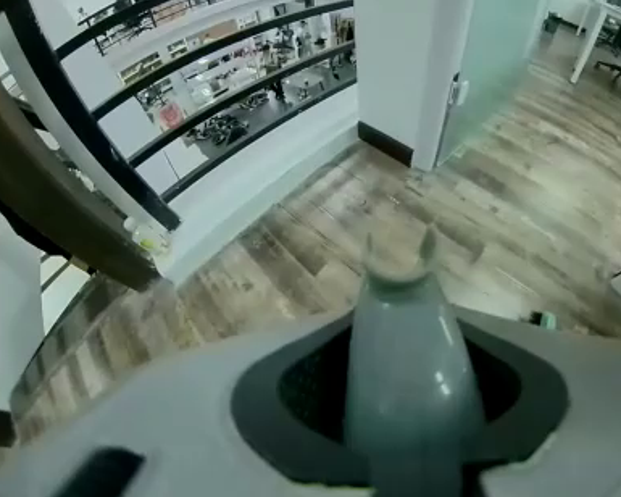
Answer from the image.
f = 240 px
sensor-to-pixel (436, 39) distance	0.459 metres
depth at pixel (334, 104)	1.137 metres
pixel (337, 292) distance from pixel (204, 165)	0.667 metres
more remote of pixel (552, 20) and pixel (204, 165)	pixel (552, 20)
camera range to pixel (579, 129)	0.796 metres
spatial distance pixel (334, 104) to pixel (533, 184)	1.087 metres
